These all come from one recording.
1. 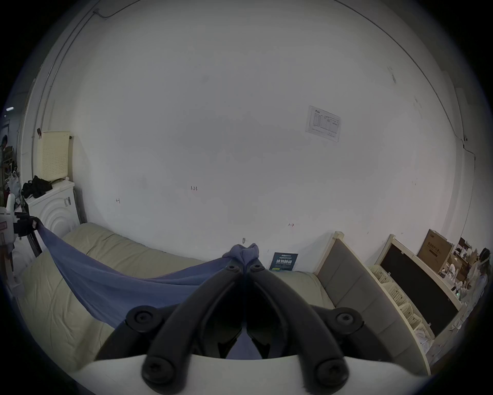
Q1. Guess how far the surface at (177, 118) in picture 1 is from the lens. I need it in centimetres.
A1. About 69 centimeters

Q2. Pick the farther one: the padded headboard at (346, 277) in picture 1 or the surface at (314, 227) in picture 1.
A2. The surface at (314, 227) in picture 1

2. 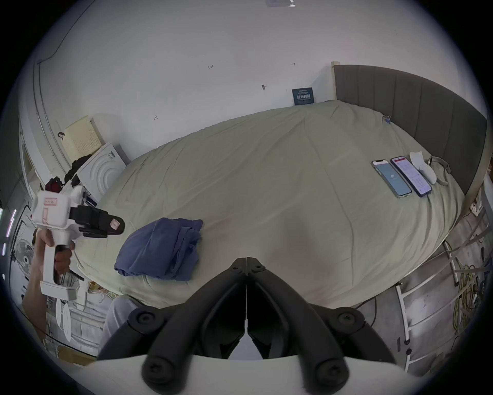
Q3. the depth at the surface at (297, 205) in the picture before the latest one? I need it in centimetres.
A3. About 84 centimeters

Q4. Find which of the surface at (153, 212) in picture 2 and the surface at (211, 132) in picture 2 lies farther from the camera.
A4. The surface at (211, 132) in picture 2

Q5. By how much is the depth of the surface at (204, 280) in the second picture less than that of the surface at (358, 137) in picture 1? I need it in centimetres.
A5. 46 centimeters

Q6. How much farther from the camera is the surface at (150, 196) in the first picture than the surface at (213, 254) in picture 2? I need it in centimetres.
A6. 52 centimeters

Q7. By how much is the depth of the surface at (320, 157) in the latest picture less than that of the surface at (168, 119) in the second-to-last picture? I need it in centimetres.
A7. 29 centimeters

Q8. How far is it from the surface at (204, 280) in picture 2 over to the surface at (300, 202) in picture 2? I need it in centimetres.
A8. About 26 centimeters

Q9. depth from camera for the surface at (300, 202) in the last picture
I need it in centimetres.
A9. About 31 centimeters

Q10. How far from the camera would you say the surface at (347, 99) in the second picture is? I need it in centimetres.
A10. About 69 centimeters

